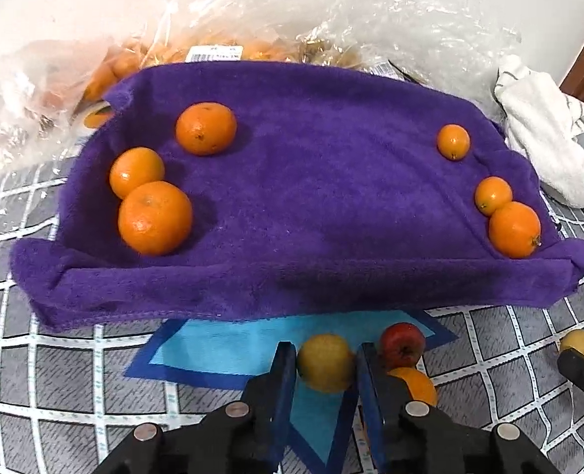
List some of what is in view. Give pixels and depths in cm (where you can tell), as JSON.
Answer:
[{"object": "red fruit", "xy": [402, 344], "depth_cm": 12.9}, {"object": "yellow fruit", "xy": [325, 362], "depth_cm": 10.7}, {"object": "purple towel", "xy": [321, 198], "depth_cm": 19.1}, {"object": "orange", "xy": [413, 385]}]

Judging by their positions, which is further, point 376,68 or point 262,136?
point 376,68

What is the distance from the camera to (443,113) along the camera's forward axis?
263 millimetres

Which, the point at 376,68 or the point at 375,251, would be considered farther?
the point at 376,68

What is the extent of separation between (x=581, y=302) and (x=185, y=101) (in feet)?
1.271

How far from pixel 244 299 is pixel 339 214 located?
87 millimetres

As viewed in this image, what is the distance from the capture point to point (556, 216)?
9.13 inches

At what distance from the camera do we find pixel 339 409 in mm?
124

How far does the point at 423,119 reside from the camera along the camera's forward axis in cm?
26.6

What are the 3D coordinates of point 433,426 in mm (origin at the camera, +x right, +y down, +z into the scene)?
(34, 46, 58)

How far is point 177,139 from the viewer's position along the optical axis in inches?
7.44

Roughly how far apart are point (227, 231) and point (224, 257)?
0.68 inches

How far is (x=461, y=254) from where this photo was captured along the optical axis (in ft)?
0.597

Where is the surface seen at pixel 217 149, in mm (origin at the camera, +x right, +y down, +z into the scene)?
(-50, -59, 194)

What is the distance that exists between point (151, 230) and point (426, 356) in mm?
156

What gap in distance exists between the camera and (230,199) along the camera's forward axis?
0.181 metres

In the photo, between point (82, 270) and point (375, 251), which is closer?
point (82, 270)

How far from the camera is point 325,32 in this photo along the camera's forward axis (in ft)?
0.934
